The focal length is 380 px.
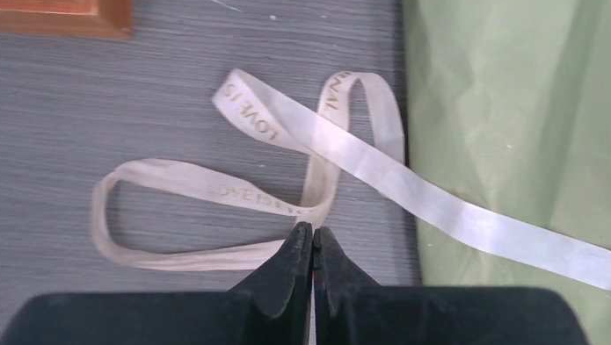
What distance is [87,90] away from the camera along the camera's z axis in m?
0.280

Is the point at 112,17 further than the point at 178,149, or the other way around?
the point at 178,149

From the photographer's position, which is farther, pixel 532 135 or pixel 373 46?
pixel 373 46

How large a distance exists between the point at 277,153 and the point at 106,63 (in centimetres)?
13.8

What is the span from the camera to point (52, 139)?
0.925 ft

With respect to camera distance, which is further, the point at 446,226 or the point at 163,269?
the point at 163,269

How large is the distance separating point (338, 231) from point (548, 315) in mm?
259

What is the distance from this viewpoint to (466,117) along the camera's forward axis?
23.6 cm

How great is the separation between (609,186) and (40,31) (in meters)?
0.409

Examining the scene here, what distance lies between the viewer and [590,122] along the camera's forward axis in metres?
0.253

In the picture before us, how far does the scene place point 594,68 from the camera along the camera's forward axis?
249 millimetres

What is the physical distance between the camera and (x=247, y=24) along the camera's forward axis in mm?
279

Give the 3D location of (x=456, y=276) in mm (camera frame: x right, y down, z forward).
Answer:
(100, 69, 243)

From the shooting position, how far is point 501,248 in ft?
0.789

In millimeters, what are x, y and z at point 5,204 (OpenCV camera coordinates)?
(-221, 24, 284)

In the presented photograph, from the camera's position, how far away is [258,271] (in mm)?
96

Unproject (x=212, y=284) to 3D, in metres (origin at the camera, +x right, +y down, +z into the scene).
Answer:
(-0.071, 0.087, 0.290)

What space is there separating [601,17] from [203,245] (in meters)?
0.313

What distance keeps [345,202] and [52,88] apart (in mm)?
229

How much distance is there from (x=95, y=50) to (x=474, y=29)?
0.843 ft

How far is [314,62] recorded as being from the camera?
28.1 cm
